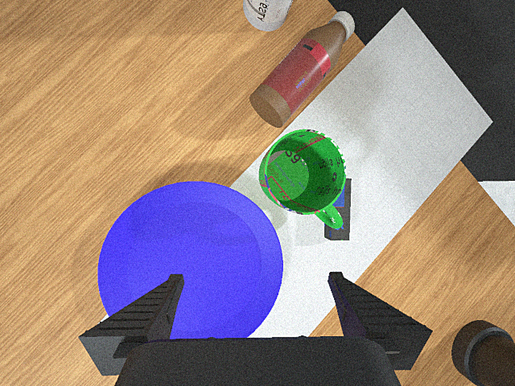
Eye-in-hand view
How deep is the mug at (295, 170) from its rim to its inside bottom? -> about 75 millimeters
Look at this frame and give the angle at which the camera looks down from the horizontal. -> about 81 deg
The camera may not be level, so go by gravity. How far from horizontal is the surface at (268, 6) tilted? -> about 90 deg
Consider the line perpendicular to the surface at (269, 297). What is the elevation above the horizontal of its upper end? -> about 60 deg
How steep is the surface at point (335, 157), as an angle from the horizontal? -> about 89 deg
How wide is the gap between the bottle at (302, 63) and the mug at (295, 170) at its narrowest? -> about 19 millimeters
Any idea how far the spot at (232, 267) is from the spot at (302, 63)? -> about 248 millimeters
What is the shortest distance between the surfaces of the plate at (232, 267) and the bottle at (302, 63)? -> about 91 millimeters
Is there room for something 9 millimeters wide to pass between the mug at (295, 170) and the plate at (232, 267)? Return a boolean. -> true
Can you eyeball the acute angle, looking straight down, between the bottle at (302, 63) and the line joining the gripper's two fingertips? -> about 48 deg
